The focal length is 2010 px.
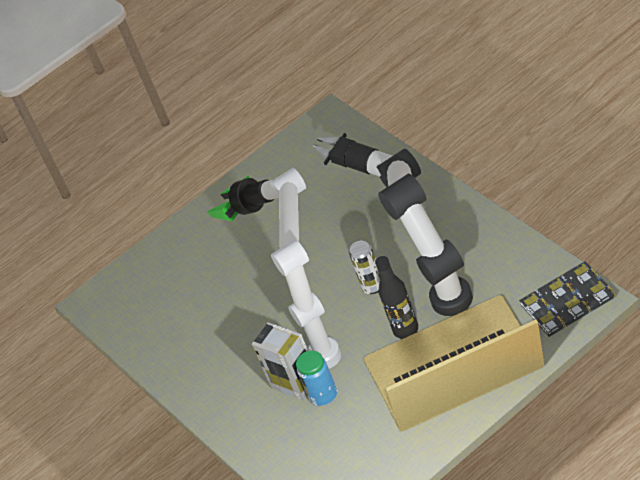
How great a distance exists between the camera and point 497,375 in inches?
166.71

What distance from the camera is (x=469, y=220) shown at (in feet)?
15.204

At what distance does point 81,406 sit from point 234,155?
3.125 feet

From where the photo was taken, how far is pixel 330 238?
4709 millimetres

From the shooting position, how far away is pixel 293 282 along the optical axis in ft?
13.847

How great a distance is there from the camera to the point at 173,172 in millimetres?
5964

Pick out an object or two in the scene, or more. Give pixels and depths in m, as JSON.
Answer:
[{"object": "bottle", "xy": [395, 301], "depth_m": 4.353}, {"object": "laptop", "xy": [458, 371], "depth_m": 4.144}]

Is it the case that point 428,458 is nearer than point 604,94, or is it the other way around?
point 428,458

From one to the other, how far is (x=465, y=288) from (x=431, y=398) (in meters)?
0.351

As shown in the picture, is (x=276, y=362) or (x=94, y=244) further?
(x=94, y=244)

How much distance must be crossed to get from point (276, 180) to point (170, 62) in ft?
6.593

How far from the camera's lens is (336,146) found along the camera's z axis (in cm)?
471.0

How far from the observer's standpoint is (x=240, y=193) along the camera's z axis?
14.692ft

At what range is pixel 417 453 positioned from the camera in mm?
4226

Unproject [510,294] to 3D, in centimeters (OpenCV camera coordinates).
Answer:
(42.3, 12.1, 445.3)

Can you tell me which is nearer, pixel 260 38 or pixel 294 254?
pixel 294 254

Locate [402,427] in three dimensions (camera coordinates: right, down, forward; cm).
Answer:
(17.5, 39.8, 425.6)

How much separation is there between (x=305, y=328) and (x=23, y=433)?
1348 mm
